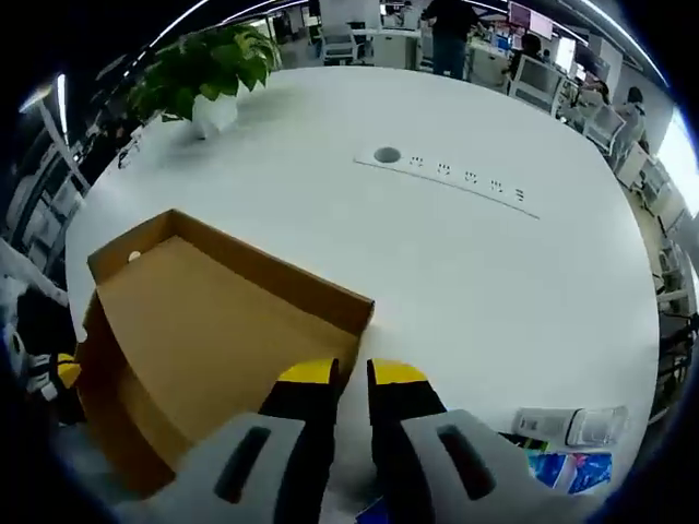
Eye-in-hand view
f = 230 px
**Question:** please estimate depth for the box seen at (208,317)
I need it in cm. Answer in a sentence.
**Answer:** The depth of the box seen at (208,317) is 18.4 centimetres.

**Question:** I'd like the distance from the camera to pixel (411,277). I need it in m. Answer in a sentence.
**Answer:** In camera coordinates, pixel (411,277) has a depth of 0.222 metres.

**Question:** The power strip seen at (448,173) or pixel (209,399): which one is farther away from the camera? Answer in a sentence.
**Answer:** Of the power strip seen at (448,173) and pixel (209,399), the one with the larger depth is the power strip seen at (448,173).

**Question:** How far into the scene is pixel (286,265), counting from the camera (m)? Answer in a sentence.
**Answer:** From the viewpoint of this photo, pixel (286,265) is 0.182 metres away.

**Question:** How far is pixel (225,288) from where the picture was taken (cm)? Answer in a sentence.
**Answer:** Pixel (225,288) appears at a camera distance of 20.7 centimetres.

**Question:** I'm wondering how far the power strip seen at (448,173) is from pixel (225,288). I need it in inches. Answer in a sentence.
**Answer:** A string stretched from pixel (225,288) to the power strip seen at (448,173) would measure 12.6 inches.

